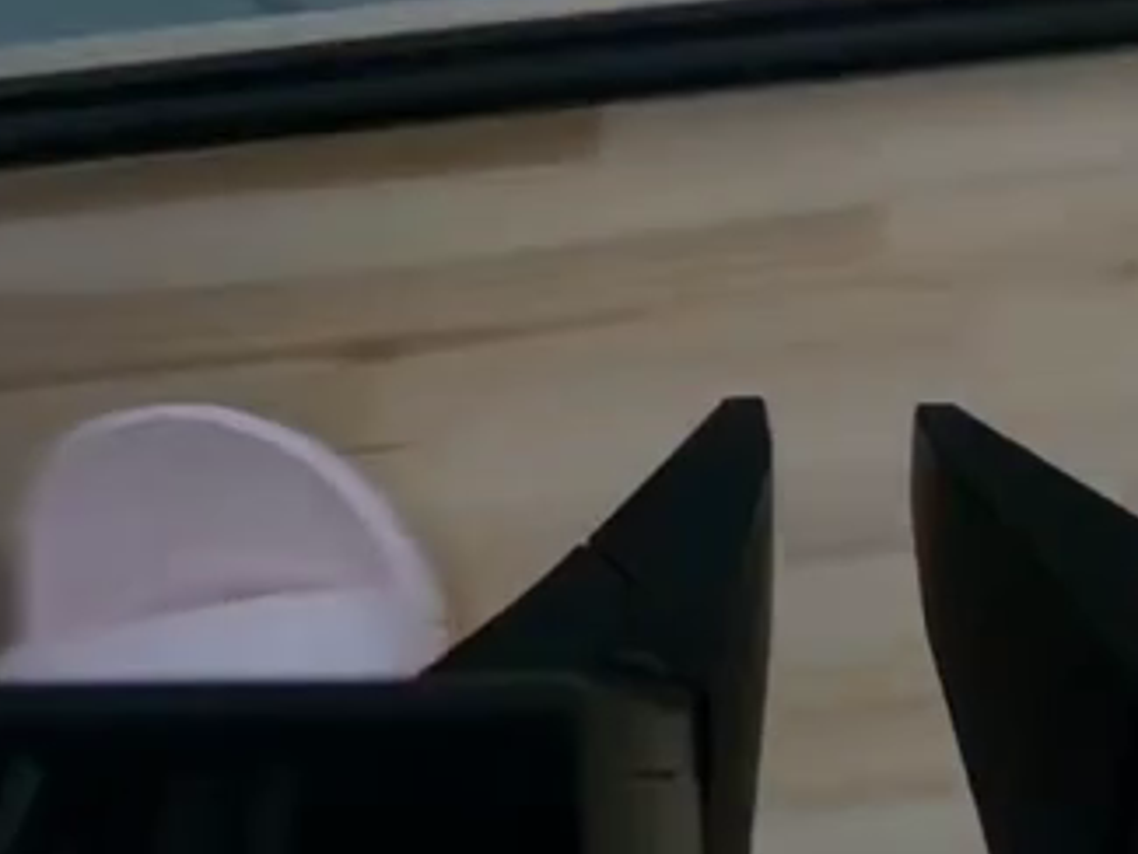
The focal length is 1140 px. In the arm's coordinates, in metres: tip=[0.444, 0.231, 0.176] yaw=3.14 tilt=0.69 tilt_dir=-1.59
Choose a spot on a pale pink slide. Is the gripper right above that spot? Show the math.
Pale pink slide: pixel (225, 561)
Going straight down, the gripper lands at: (775, 597)
Gap right in the picture ≈ -0.128 m
Gap up in the picture ≈ 0.007 m
Picture right, in the arm's axes = (cos(yaw), sin(yaw)) = (cos(3.14), sin(3.14)) = (-1.000, 0.002)
Picture up, in the arm's axes = (-sin(yaw), cos(yaw)) = (-0.002, -1.000)
Move = gap right × picture right + gap up × picture up = -0.128 × (-1.000, 0.002) + 0.007 × (-0.002, -1.000) = (0.128, -0.007) m
Goal = tip + move = (0.444, 0.231) + (0.128, -0.007) = (0.572, 0.224) m
Distance to move = √(0.128² + (-0.007)²) = 0.128 m
Lined up (within 0.02 m)? 0.128 ≥ 0.02, so no
